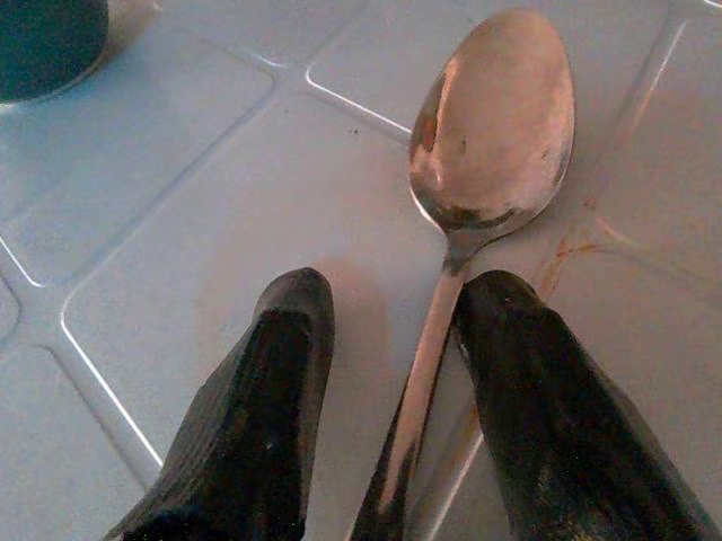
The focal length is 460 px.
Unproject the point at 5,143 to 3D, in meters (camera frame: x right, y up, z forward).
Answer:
(-0.122, 0.041, 0.155)

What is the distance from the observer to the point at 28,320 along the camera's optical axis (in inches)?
4.63

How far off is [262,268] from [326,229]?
2.0 cm

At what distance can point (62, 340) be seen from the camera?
11.4cm

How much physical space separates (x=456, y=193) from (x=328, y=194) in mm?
35

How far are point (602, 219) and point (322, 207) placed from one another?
0.237 ft

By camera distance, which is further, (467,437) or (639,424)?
(467,437)

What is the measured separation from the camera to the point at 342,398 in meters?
0.095

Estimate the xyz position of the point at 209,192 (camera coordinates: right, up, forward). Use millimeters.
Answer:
(-45, 21, 134)

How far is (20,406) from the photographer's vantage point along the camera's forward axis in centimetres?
10.5

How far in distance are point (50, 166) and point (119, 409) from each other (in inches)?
3.61

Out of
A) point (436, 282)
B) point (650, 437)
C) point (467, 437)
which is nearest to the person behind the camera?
point (650, 437)

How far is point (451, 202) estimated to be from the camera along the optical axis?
116mm

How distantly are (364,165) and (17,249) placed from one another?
10.3 cm

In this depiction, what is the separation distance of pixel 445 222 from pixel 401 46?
7.5cm

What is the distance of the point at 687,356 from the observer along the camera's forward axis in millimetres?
97

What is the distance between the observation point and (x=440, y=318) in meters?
0.103

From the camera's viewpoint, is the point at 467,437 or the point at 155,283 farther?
the point at 155,283

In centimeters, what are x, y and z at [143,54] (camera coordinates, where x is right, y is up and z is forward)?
(-8.4, 8.1, 17.4)

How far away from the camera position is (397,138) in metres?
0.133

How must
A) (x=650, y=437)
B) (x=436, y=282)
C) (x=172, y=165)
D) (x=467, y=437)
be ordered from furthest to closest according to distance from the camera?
(x=172, y=165), (x=436, y=282), (x=467, y=437), (x=650, y=437)

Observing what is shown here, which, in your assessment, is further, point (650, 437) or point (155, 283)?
point (155, 283)

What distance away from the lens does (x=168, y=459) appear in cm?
6.3
